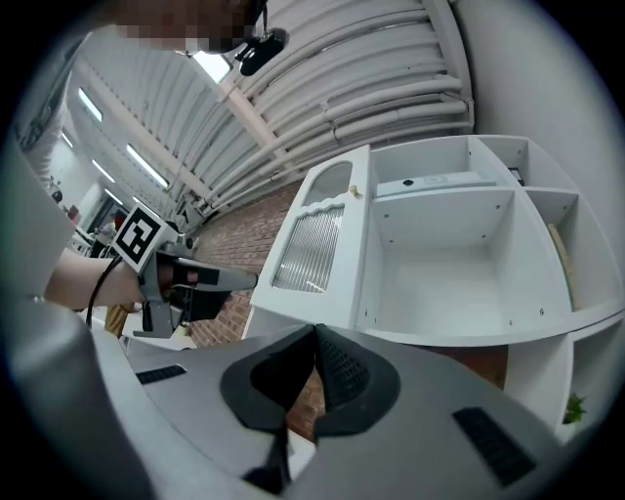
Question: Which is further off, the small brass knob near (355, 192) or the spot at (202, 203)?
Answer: The spot at (202, 203), I'd say.

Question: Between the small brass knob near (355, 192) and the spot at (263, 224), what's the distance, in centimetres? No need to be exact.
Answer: About 123 centimetres, straight-line.

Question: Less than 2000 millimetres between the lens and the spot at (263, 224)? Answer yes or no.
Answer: Yes.

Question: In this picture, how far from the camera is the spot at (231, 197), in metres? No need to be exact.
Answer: I'd estimate 2.12 metres.

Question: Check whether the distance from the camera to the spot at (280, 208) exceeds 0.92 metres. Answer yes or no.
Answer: Yes.

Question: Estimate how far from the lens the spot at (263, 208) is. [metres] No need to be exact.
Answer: I'd say 1.68 metres.

